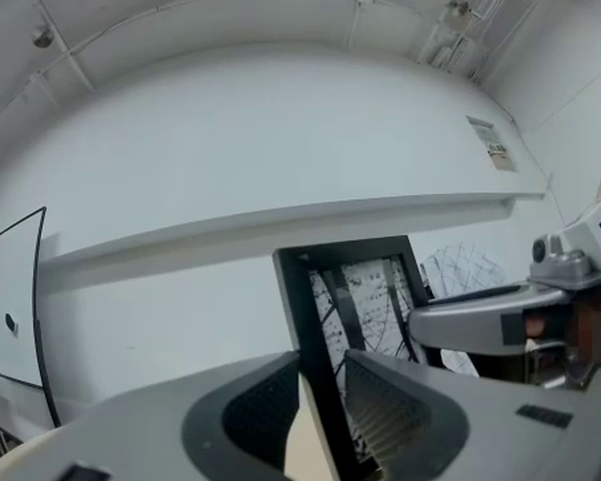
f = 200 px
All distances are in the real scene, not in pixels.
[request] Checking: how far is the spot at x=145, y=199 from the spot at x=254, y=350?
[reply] 90.3cm.
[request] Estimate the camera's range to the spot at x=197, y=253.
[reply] 97.7cm.
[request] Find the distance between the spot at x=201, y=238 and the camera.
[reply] 99.9cm.
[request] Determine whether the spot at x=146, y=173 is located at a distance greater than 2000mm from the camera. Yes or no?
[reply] No.
